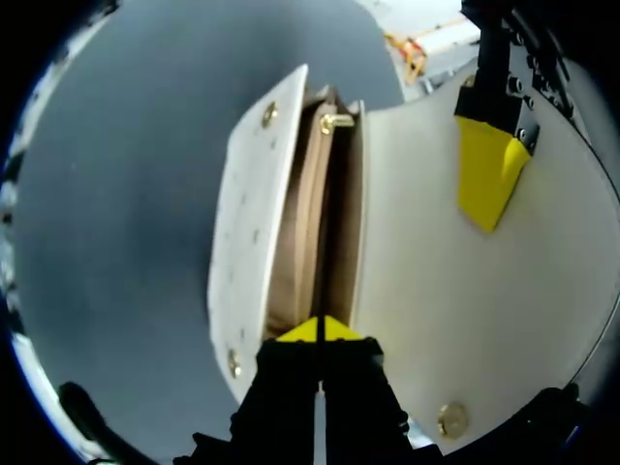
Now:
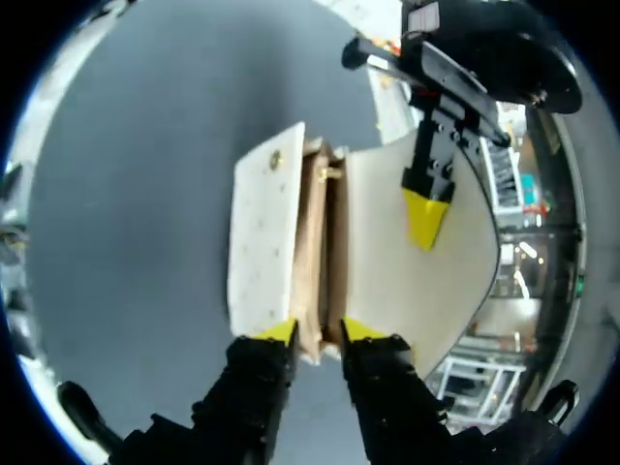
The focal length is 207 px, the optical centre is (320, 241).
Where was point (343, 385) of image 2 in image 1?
hidden
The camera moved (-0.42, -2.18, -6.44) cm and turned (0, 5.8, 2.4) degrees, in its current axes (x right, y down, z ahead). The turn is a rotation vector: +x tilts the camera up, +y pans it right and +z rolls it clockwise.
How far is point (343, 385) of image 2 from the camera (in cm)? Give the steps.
Match in image 1: hidden, so can't triangulate
Depth by eye ≈ 36.0 cm
